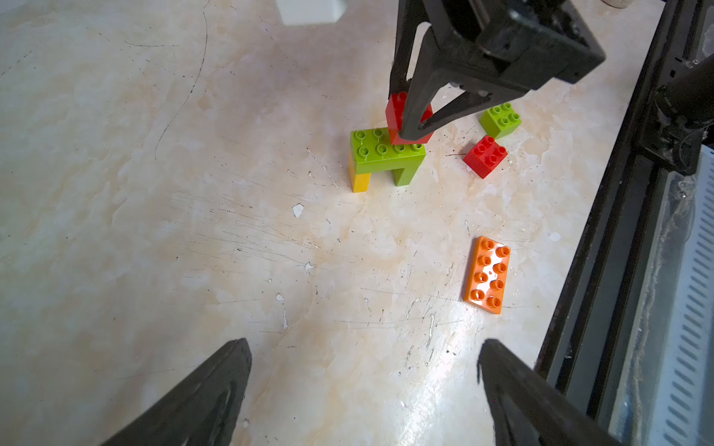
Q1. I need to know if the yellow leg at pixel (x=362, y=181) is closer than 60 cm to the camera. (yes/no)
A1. Yes.

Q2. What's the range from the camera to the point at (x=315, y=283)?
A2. The camera is 23.2 cm from the point at (x=315, y=283).

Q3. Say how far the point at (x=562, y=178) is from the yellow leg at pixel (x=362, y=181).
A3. Approximately 24.1 cm.

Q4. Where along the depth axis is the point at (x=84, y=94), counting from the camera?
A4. The point at (x=84, y=94) sits about 27.8 cm away.

